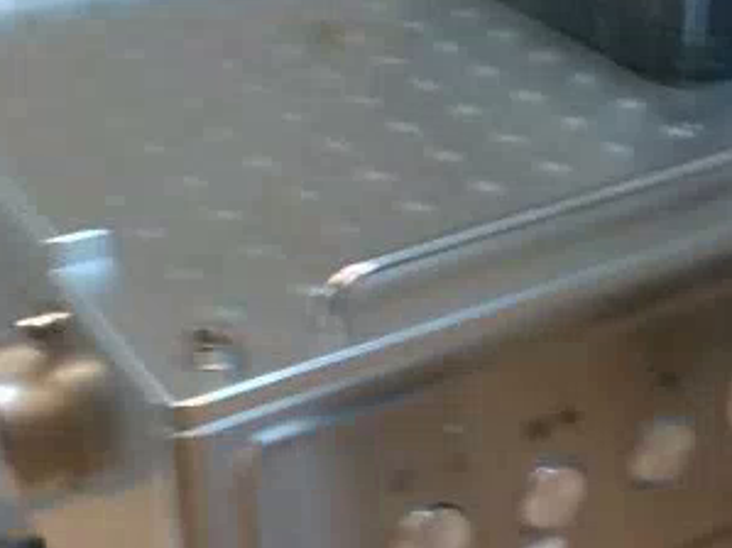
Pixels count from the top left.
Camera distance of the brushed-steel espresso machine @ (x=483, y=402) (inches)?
11 in

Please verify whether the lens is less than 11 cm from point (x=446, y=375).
no

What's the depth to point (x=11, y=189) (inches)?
13 in

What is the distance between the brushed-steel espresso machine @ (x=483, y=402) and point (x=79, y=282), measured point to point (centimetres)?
8 cm

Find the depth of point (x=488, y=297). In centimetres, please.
28 cm

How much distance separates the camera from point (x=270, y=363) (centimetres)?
26 cm

